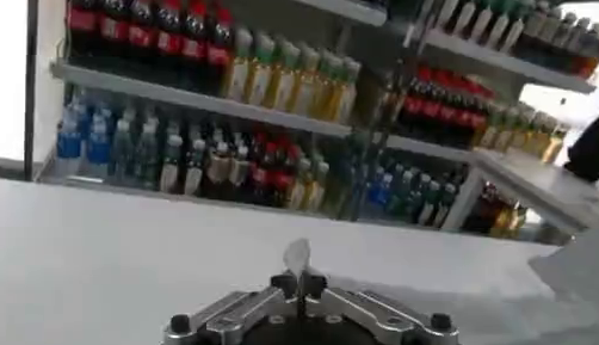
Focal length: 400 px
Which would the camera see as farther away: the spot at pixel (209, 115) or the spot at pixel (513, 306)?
the spot at pixel (209, 115)
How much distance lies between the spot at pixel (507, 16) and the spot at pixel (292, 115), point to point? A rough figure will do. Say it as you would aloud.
eighty-two centimetres
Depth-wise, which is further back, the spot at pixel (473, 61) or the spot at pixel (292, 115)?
the spot at pixel (473, 61)
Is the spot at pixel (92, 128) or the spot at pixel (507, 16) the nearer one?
the spot at pixel (92, 128)
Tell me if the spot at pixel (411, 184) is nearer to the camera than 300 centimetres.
yes
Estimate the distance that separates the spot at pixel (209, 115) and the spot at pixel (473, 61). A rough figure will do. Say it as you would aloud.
one hundred seventeen centimetres
